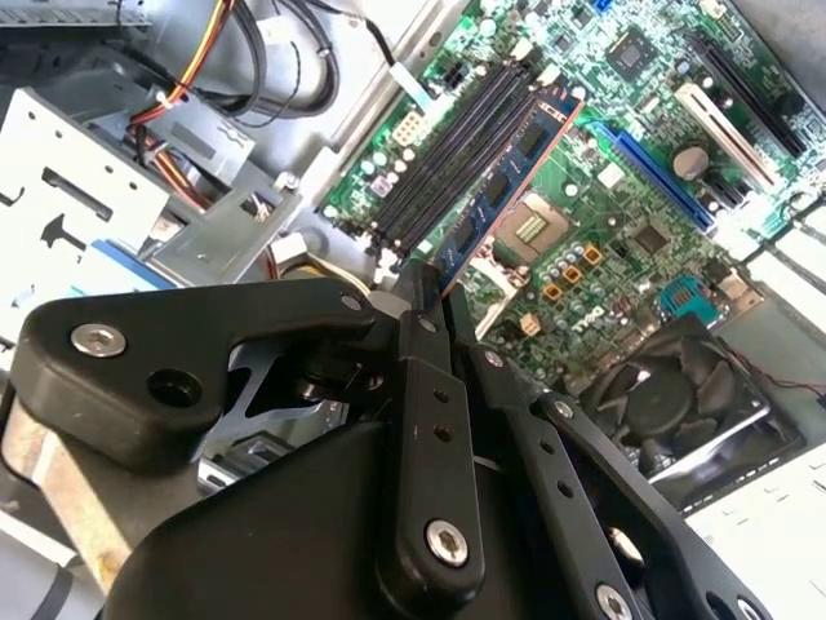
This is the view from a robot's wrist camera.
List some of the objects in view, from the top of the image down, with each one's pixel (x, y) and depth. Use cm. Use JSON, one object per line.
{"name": "red and yellow cable", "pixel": [218, 17], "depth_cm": 25.7}
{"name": "black cable", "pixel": [247, 21], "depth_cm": 27.5}
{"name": "black cable", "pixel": [167, 79], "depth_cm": 26.6}
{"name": "black cable", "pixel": [324, 98], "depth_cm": 32.2}
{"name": "black cable", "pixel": [141, 131], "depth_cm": 28.5}
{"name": "green motherboard", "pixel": [692, 146], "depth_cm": 30.7}
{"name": "red and yellow cable", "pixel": [163, 160], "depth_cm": 32.3}
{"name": "black cooling fan", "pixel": [682, 393], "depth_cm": 28.2}

